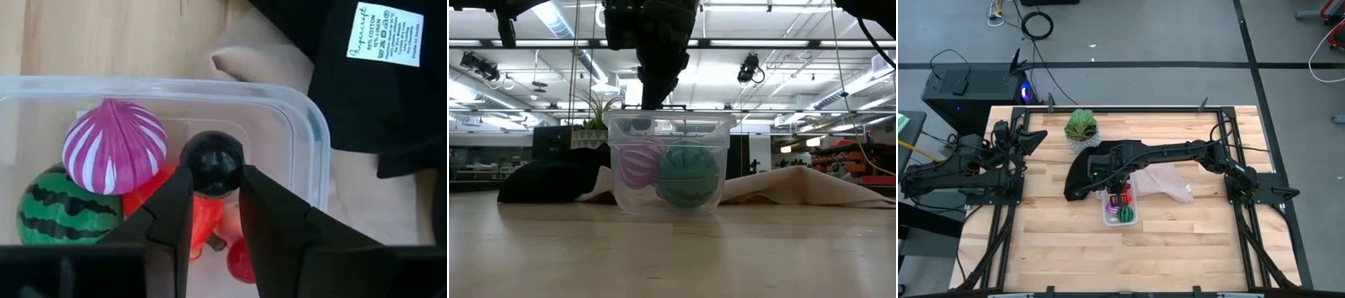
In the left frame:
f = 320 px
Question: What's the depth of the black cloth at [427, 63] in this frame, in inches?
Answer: roughly 5.9 inches

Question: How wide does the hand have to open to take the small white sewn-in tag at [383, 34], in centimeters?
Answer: roughly 2.4 centimeters

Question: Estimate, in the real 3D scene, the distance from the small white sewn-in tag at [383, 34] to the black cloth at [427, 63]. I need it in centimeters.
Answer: roughly 2.9 centimeters

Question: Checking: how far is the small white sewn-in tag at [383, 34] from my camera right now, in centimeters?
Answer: roughly 14.2 centimeters

